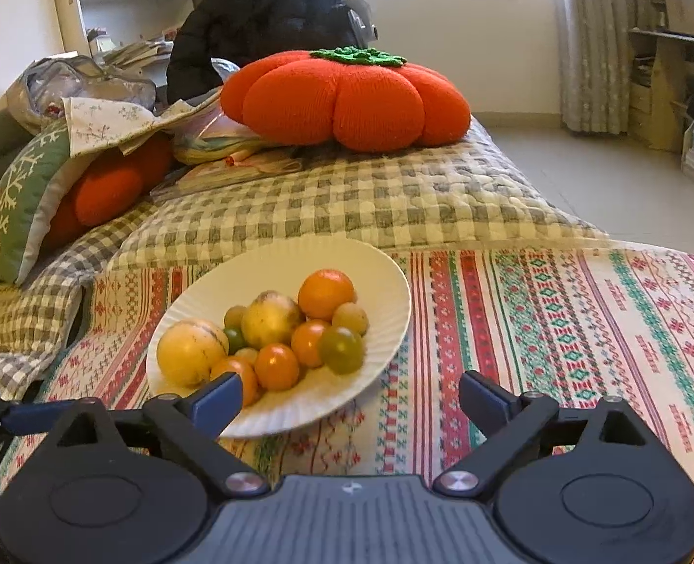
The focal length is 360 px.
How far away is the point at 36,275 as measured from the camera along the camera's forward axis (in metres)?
0.408

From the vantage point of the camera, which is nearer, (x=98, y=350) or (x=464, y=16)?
(x=98, y=350)

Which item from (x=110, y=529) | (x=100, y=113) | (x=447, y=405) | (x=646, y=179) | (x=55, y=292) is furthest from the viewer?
(x=646, y=179)

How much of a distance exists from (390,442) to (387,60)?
19.03 inches

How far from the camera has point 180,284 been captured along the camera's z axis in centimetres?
38.7

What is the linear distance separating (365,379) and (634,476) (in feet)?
0.558

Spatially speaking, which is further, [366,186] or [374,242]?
[366,186]

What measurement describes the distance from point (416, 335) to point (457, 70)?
2101 mm

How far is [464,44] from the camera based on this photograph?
67.44 inches

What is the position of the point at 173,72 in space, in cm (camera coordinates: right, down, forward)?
(-54.4, -65.7, 90.7)

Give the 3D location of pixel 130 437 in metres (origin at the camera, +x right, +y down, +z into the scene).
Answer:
(-0.056, 0.040, 0.076)

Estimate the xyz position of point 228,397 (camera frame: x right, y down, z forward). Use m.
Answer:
(-0.040, 0.039, 0.115)

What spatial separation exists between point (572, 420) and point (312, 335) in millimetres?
191

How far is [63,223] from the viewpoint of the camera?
0.479 metres

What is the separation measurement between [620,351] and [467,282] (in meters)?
0.151

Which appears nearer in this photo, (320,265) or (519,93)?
(320,265)

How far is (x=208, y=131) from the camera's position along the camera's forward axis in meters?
0.574

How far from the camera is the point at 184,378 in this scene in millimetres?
227

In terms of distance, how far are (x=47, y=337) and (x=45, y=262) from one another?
182 mm

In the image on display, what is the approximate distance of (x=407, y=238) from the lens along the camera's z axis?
34.6 cm

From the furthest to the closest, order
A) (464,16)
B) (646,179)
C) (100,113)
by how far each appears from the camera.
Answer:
(464,16) → (646,179) → (100,113)

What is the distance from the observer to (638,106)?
1.423 meters

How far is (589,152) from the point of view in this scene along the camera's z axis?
1.512 meters
